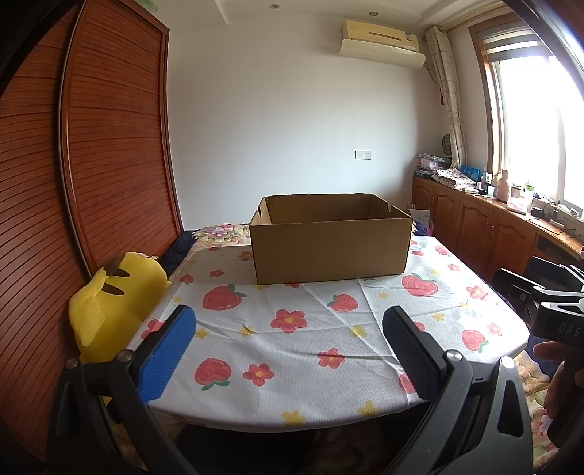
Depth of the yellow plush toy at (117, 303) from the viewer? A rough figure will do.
18 inches
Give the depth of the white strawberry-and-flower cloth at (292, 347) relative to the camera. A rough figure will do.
11 inches
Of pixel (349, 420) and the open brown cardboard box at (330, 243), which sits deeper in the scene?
the open brown cardboard box at (330, 243)
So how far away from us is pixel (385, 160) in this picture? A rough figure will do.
79 inches
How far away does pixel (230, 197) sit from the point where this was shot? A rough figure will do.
84 inches
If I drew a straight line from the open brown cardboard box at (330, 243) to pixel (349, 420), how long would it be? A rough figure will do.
11 inches
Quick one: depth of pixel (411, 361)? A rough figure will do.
3 inches
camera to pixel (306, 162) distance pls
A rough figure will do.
79 inches
